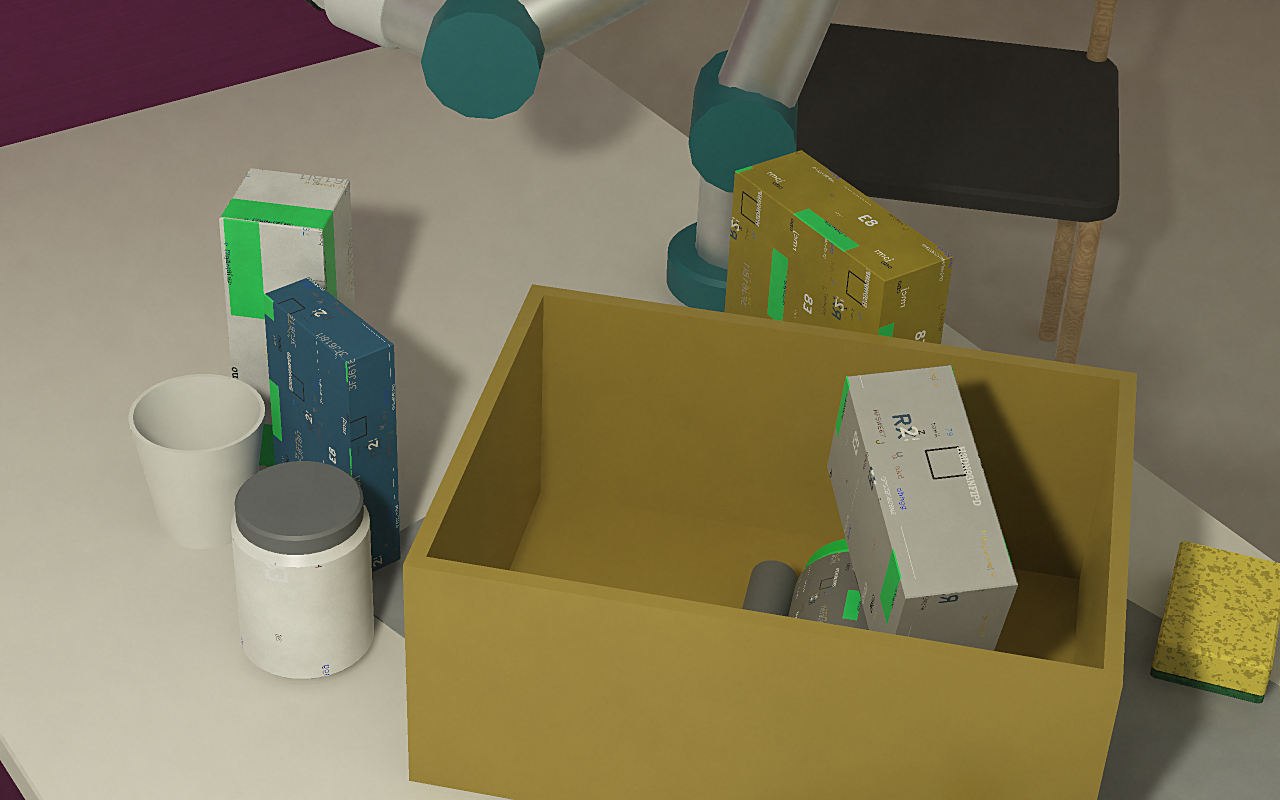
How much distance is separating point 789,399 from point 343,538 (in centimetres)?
31.8

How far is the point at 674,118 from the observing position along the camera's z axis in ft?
12.496

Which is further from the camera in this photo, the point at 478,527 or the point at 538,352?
the point at 538,352

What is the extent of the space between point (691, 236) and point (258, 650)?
1.862 feet

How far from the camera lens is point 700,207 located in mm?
1766

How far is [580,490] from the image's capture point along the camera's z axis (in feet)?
5.159

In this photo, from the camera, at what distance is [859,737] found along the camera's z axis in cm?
125.7

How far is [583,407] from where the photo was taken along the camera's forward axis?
1.530m

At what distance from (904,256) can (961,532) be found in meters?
0.274

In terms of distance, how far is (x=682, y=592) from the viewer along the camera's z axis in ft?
4.920

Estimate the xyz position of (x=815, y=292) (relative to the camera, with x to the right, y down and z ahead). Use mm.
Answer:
(120, -74, 1534)

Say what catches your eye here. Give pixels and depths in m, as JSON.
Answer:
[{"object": "box", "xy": [335, 399], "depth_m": 1.428}]

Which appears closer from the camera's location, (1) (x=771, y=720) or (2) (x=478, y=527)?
(1) (x=771, y=720)

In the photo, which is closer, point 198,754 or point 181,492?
point 198,754

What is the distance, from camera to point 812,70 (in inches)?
117.22

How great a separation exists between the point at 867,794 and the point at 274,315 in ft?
1.622

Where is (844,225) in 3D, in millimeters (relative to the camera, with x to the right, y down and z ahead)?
(139, -118, 1517)

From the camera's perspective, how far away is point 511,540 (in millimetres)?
1503
